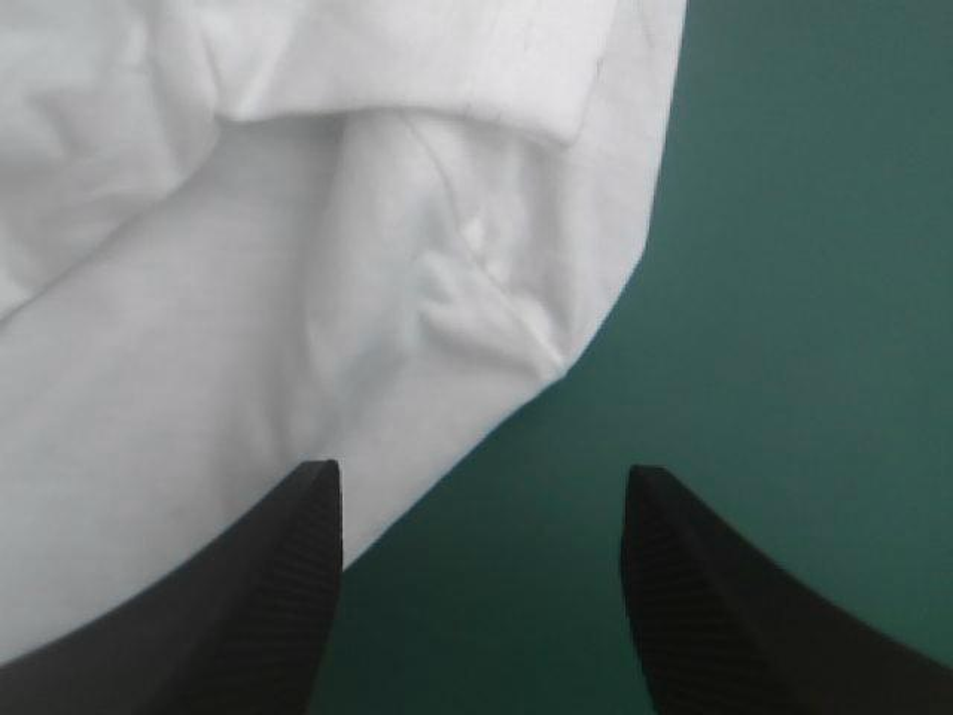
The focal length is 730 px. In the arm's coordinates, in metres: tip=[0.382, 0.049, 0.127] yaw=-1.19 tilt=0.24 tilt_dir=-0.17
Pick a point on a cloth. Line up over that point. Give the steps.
Cloth: pixel (308, 230)
Spot straight below the gripper: (455, 436)
Offset right in the picture: about -0.031 m
Offset up in the picture: about 0.046 m
Picture right, in the arm's axes = (cos(yaw), sin(yaw)) = (cos(-1.19), sin(-1.19)) = (0.372, -0.928)
Picture up, in the arm's axes = (-sin(yaw), cos(yaw)) = (0.928, 0.372)
Move = offset right * picture right + offset up * picture up = -0.031 * (0.372, -0.928) + 0.046 * (0.928, 0.372) = (0.031, 0.046) m
Target = tip + move = (0.382, 0.049) + (0.031, 0.046) = (0.413, 0.095) m
Distance to move = sqrt(0.031^2 + 0.046^2) = 0.055 m
Lined up before moving (within 0.02 m)? 0.055 >= 0.02, so no
